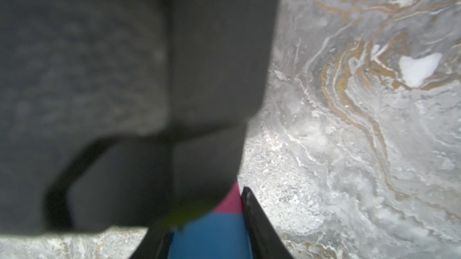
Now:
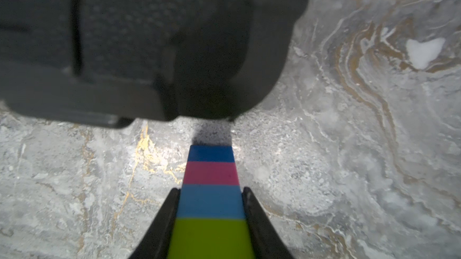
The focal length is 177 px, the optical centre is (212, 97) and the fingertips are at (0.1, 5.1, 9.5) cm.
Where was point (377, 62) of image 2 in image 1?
[367, 82]
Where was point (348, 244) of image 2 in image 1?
[339, 258]
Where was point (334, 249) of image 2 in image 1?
out of view
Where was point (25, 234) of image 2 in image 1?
out of view
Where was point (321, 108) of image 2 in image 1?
[308, 133]
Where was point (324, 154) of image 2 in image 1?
[313, 177]
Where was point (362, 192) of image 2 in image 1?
[353, 211]
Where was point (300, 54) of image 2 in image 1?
[282, 78]
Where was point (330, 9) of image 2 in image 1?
[313, 27]
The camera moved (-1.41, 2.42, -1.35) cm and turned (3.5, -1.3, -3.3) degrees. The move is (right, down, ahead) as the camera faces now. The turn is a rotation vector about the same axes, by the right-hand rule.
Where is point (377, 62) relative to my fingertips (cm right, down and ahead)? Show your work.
Match in image 1: (367, 82)
Lens distortion: small
Without the rotation = (367, 82) rotated by (-3.5, 1.3, 3.3) degrees = (374, 102)
Disparity in y = 102 - 62 = 40 px
Pixels from centre = 102 - 97 = 5 px
Depth = (focal length * move down - pixels from centre * move ahead) / disparity = (177 * 2.42 - 5 * (-1.35)) / 40 = (428.34 - (-6.75)) / 40 = 435.09 / 40 = 10.9 cm
Right of the camera ~ 10.2 cm
Down from the camera ~ -2.0 cm
From the fingertips = (right, down, depth) - fingertips = (10.2, -2.0, 10.9) - (0.1, 5.1, 9.5) = (10.1, -7.1, 1.4) cm
Between the fingers? no
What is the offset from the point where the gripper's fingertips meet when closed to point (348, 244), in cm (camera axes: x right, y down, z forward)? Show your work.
Match in image 1: (339, 258)
Lens distortion: small
Without the rotation = (339, 258) rotated by (-3.5, 1.3, 3.3) degrees = (343, 290)
Disparity in y = 290 - 244 = 46 px
Pixels from centre = 290 - 97 = 193 px
Depth = (focal length * move down - pixels from centre * move ahead) / disparity = (177 * 2.42 - 193 * (-1.35)) / 46 = (428.34 - (-260.55)) / 46 = 688.89 / 46 = 15.0 cm
Right of the camera ~ 11.5 cm
Down from the camera ~ 11.6 cm
From the fingertips = (right, down, depth) - fingertips = (11.5, 11.6, 15.0) - (0.1, 5.1, 9.5) = (11.4, 6.5, 5.5) cm
Between the fingers? no
